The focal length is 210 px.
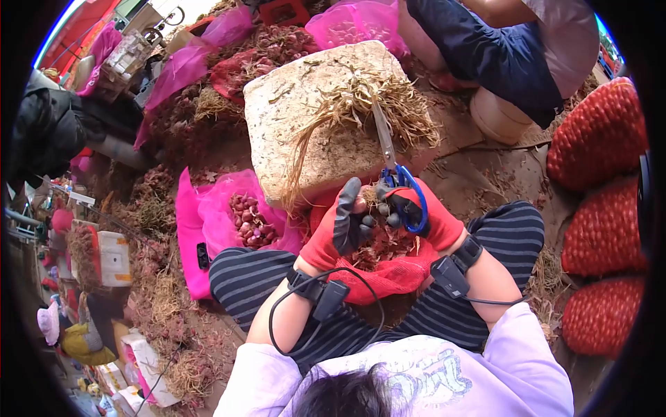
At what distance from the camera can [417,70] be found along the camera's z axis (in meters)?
0.832

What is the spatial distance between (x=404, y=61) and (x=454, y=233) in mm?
810

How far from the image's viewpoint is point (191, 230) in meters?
0.784

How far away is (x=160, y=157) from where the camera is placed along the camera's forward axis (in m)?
1.053

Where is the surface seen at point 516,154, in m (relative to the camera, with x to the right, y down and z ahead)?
(0.899, -0.241, 0.709)

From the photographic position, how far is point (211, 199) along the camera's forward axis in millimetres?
640

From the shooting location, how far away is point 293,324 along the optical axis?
302 mm

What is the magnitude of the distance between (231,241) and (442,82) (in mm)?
1110

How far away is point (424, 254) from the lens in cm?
45.7

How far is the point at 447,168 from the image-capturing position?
730mm

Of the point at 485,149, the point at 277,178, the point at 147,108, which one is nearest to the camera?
the point at 277,178

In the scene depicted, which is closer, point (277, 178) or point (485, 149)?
point (277, 178)

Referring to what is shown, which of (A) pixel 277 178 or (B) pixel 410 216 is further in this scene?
(A) pixel 277 178

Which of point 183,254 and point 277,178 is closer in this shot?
point 277,178

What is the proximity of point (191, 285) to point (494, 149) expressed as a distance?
1.494 metres

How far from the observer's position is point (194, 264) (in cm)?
77.1

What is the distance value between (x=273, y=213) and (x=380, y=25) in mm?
923

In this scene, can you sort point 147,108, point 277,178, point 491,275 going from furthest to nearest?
point 147,108, point 277,178, point 491,275

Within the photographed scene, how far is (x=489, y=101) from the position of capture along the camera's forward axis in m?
0.640

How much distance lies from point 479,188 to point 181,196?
4.161ft

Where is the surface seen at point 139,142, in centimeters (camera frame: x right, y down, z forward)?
(-116.4, -37.6, 85.9)

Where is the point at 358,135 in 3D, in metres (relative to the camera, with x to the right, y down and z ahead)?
(0.065, -0.155, 0.464)

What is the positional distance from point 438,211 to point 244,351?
36.6 centimetres
